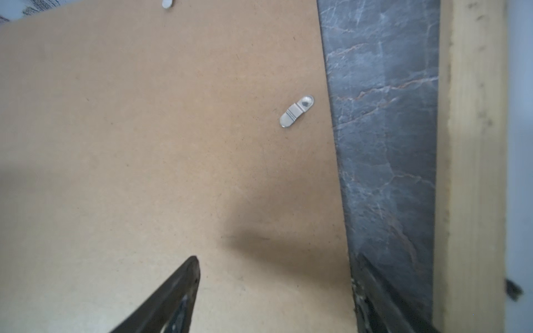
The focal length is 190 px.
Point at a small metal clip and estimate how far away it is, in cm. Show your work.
Position in the image: (302, 105)
Edges: (280, 124), (312, 96)
Size in pixels = √((312 - 280)² + (124 - 96)²) = 43 px
Physical size ≈ 2.4 cm
Depth = focal length × physical size / size in pixels = 190 × 2.4 / 43 = 10.6 cm
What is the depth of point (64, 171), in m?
0.17
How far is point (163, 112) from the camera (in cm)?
14.6
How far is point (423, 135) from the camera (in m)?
0.09
